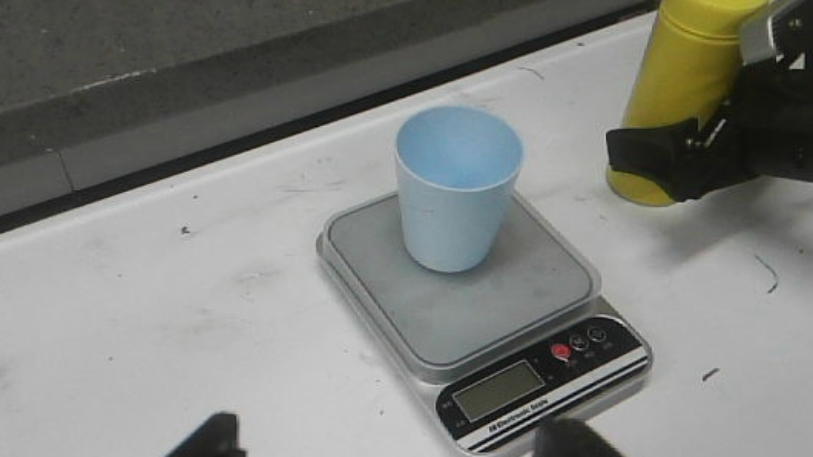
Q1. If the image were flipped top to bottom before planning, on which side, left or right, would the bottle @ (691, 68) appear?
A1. Right

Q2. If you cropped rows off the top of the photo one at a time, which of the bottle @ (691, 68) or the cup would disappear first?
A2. The bottle

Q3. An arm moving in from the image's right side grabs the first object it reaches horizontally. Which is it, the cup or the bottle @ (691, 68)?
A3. The bottle

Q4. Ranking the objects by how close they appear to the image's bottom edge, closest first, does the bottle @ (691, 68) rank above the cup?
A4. No

